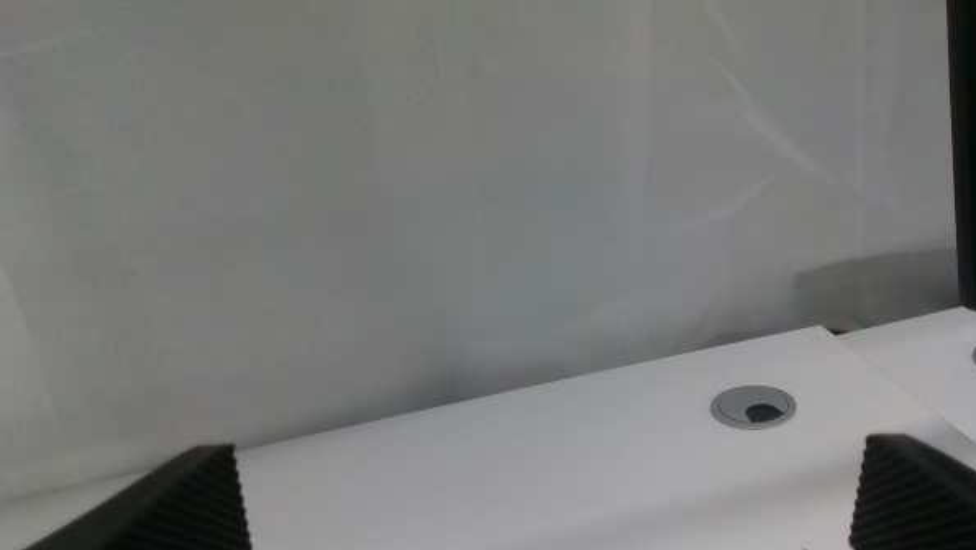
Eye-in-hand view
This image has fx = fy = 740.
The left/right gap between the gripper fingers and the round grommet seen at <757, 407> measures 157 mm to the right.
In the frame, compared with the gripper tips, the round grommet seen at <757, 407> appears higher.
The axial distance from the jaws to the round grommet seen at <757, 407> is 368 mm.
